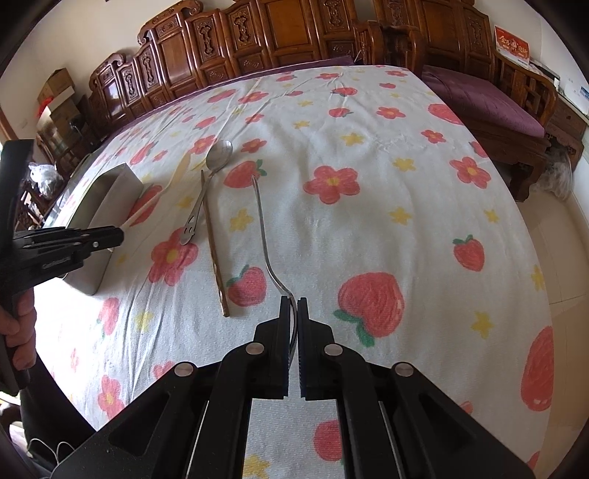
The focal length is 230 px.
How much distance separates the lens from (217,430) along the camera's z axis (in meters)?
0.043

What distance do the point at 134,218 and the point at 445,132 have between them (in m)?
0.458

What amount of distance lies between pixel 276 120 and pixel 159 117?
49.7 cm

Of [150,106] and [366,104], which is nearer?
[366,104]

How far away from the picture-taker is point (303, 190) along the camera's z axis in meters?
0.218

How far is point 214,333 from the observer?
0.161 meters

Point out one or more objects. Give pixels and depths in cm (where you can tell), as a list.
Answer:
- purple cushion (482, 100)
- fork (264, 239): 19.8 cm
- cloth (368, 206): 19.3 cm

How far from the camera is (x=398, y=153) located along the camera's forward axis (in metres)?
0.224

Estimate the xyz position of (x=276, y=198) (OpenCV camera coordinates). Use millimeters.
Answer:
(-17, -50, 221)

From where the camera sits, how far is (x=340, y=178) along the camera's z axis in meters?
0.218

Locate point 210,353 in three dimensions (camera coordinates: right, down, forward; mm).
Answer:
(-64, 81, 153)

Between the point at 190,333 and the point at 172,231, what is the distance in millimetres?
122

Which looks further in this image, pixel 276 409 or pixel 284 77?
pixel 284 77

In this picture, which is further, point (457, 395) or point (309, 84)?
point (309, 84)

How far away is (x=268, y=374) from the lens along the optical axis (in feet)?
0.229

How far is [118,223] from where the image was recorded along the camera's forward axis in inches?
10.05

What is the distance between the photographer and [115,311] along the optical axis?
0.628 feet

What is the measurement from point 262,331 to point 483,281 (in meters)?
0.172
